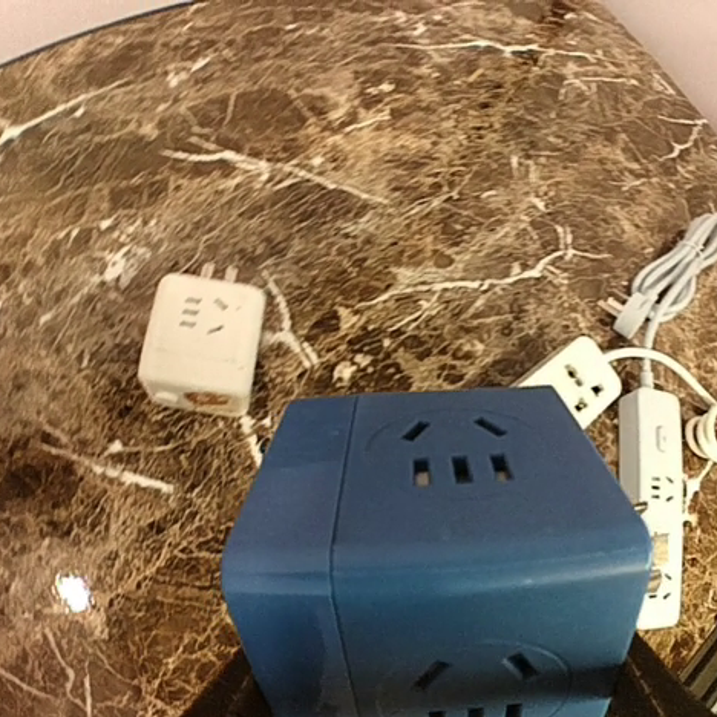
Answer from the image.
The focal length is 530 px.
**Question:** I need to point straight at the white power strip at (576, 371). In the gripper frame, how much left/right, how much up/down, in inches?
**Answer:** Right by 3.5 inches and down by 2.0 inches

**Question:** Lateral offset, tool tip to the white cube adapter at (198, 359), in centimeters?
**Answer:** Left by 11.6 centimeters

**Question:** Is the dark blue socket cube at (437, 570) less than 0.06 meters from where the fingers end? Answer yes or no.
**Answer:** Yes

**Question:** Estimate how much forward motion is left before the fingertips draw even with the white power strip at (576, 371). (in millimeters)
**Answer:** ~248 millimeters

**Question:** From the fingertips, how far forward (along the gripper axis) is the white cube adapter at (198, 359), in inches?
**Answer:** ~6.0 inches

